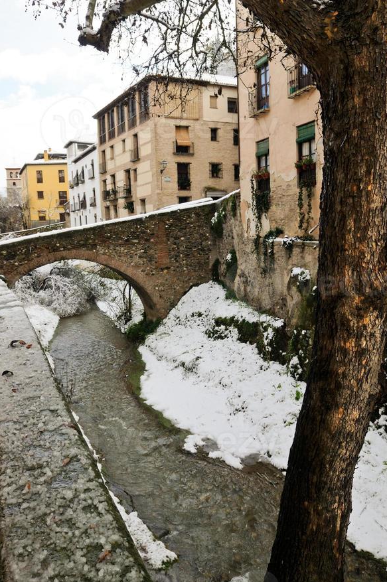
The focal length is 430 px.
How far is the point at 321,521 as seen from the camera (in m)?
2.61

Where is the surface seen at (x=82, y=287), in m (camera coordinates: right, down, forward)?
(-5.74, -0.17, 22.31)

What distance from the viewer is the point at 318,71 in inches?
90.6

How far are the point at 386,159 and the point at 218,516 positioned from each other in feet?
21.3

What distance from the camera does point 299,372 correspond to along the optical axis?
9.90m

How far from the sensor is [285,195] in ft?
39.5

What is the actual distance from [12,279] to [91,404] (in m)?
5.27

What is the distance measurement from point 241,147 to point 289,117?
2.59m

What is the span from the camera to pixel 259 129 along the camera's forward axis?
13316mm

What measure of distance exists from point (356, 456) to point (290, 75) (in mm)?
11374

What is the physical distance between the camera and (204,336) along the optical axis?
46.4 ft

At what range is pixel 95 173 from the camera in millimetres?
32109

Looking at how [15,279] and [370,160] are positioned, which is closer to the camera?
[370,160]

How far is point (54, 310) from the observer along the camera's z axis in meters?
20.4

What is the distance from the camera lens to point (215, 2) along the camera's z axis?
470 cm

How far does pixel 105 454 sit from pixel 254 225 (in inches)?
319

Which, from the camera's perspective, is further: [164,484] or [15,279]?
[15,279]

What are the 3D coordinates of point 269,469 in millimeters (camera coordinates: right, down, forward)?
(1433, 3382, 8146)

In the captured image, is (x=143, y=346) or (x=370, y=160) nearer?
(x=370, y=160)

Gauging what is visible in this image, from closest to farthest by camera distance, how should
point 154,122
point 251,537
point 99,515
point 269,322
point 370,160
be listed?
point 99,515 < point 370,160 < point 251,537 < point 269,322 < point 154,122

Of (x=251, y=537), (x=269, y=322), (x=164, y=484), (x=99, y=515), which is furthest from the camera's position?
(x=269, y=322)

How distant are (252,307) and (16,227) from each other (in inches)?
1388

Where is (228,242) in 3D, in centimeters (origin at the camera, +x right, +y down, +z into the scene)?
(130, -180, 1598)
